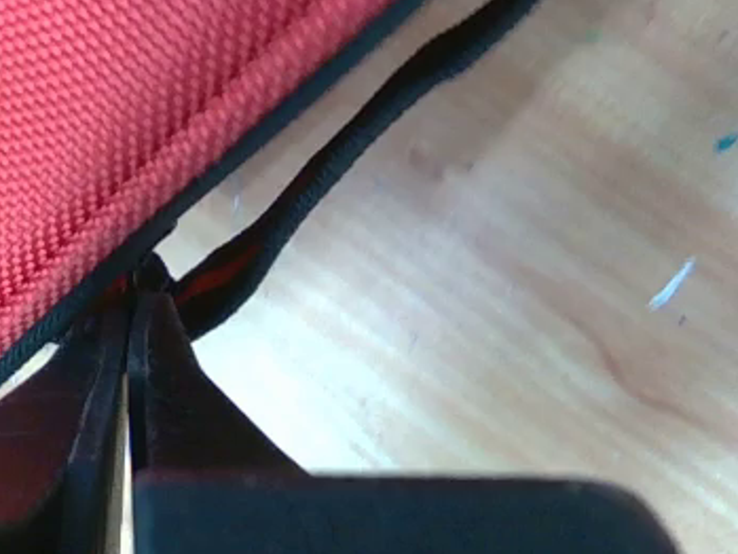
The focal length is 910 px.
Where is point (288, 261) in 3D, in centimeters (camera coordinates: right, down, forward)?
(-1.9, -0.4, 20.6)

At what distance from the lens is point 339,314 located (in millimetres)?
208

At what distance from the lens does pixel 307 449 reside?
226 mm

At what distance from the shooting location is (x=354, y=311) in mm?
207

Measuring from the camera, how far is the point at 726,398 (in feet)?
0.637

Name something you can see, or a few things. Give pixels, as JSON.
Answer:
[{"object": "black cord", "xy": [436, 66]}]

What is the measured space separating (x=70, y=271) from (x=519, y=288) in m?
0.106

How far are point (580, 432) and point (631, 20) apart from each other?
3.36 inches

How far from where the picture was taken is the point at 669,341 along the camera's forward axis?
192 mm

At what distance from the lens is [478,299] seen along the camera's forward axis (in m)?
0.198

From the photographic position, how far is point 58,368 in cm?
10.0

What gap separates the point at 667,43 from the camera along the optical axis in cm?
16.8

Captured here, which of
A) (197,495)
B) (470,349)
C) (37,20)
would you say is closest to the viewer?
(197,495)

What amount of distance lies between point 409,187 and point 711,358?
2.54 inches

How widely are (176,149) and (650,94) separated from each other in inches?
3.89

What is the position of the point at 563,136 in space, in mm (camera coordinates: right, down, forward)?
(35, -27, 180)

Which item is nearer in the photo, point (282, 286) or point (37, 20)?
point (37, 20)

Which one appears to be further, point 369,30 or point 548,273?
point 548,273
